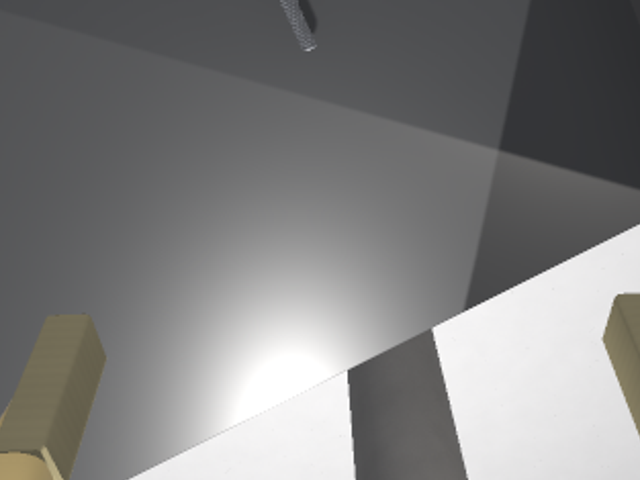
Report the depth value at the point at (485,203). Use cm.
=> 29.9 cm.
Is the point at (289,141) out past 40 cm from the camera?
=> No.
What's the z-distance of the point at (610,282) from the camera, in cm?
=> 149.6 cm.
